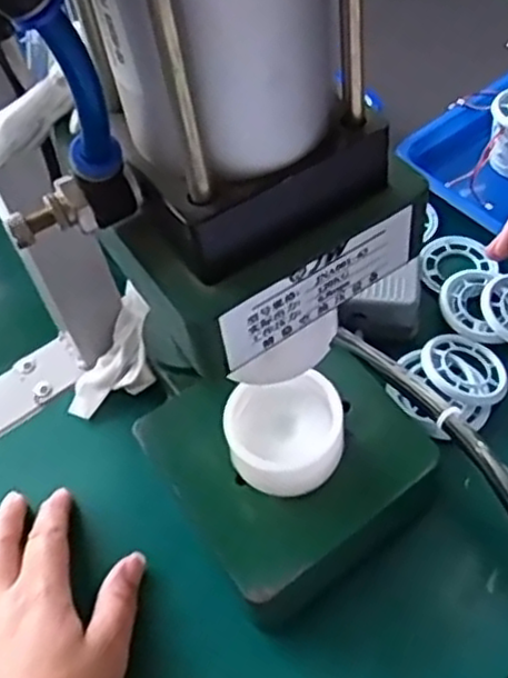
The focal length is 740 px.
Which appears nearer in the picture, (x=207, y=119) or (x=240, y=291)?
(x=207, y=119)

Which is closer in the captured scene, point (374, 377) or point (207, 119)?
point (207, 119)

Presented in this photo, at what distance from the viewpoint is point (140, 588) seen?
0.43 metres

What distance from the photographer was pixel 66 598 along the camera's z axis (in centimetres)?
39.2

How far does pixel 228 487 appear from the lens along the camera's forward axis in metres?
0.41

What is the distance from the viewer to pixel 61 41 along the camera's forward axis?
17.5cm

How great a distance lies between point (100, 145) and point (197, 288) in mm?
51

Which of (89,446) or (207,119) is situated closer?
(207,119)

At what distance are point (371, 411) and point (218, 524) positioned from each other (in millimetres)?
102

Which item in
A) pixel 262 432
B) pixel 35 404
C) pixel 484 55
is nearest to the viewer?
pixel 262 432

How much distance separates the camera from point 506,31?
30.38 inches

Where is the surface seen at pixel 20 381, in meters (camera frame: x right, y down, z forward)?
(-0.152, 0.025, 0.520)

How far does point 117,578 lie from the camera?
417 millimetres

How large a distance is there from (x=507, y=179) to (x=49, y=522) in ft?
1.39

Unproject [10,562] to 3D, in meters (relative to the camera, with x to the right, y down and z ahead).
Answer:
(-0.121, 0.110, 0.414)

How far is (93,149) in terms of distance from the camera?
0.679 feet

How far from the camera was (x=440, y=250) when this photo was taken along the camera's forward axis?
0.55 m

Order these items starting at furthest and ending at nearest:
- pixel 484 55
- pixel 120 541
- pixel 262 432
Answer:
1. pixel 484 55
2. pixel 120 541
3. pixel 262 432

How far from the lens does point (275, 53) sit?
0.656ft

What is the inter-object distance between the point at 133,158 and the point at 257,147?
4.0cm

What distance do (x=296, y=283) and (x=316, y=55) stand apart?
0.233 ft

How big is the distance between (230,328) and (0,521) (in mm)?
259

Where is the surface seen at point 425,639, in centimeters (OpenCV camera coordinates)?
(9.4, 16.0, 42.2)
